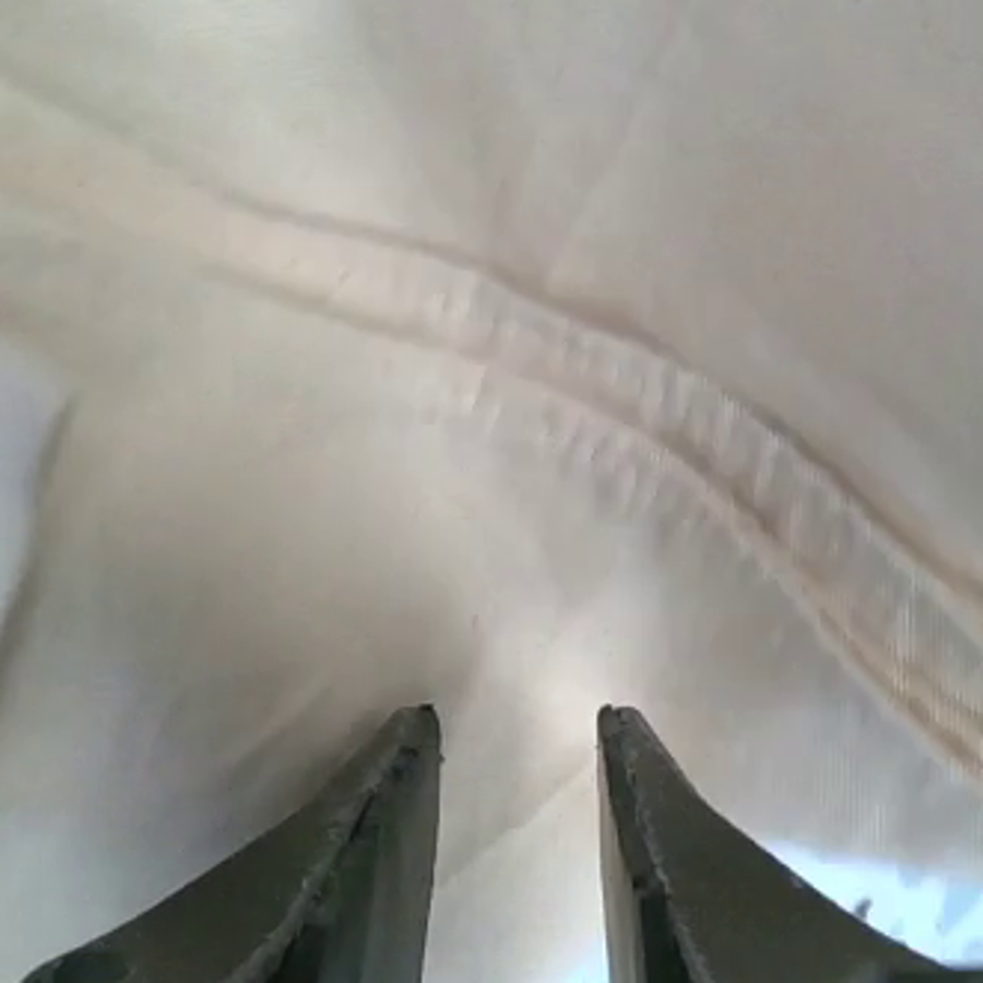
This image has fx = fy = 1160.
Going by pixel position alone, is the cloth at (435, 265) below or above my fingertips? In the picture, the cloth at (435, 265) is above the fingertips.
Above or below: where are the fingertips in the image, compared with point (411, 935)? The fingertips appear above point (411, 935) in the image.
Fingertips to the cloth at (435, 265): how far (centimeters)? It's 5.9 cm.
